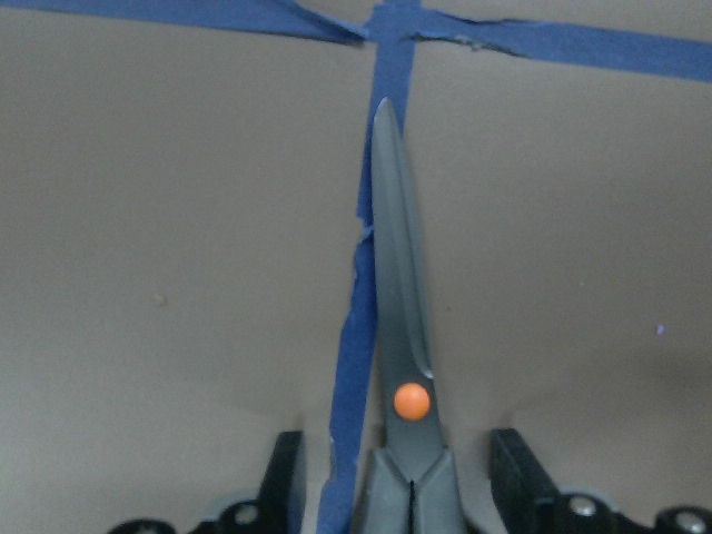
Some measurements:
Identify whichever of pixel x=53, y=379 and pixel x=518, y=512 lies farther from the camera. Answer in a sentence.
Between pixel x=53, y=379 and pixel x=518, y=512, the one lying at greater depth is pixel x=53, y=379.
